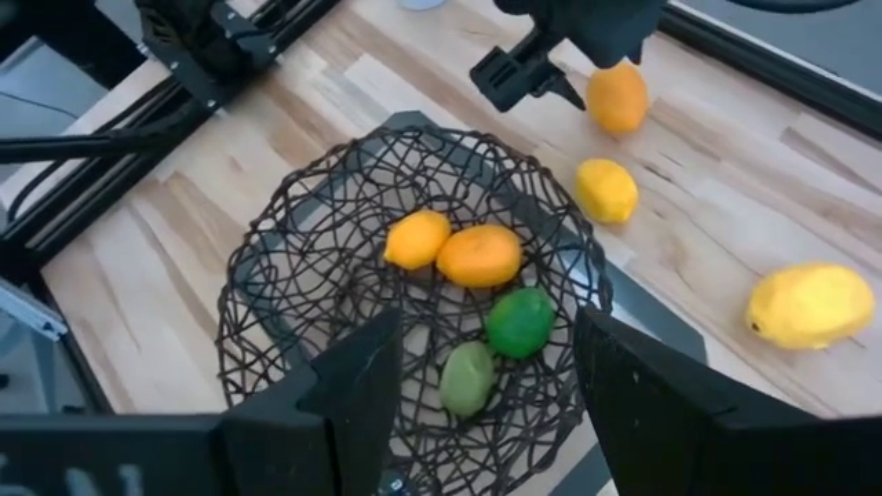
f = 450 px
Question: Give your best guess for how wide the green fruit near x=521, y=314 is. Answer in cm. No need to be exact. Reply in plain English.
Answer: The green fruit near x=521, y=314 is roughly 5 centimetres across.

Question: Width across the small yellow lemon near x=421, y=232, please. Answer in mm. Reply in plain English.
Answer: The width across the small yellow lemon near x=421, y=232 works out to 52 millimetres.

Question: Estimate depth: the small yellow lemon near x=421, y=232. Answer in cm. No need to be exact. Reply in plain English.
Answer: The small yellow lemon near x=421, y=232 is at a depth of 42 centimetres.

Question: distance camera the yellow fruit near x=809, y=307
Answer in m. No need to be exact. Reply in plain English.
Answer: The yellow fruit near x=809, y=307 appears at a camera distance of 0.33 metres.

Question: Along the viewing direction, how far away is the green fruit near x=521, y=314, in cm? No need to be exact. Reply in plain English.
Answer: In this image, the depth of the green fruit near x=521, y=314 is roughly 37 centimetres.

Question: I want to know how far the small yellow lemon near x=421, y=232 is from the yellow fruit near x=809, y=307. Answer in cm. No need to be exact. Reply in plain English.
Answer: In the real scene, the small yellow lemon near x=421, y=232 and the yellow fruit near x=809, y=307 are separated by 31 centimetres, point to point.

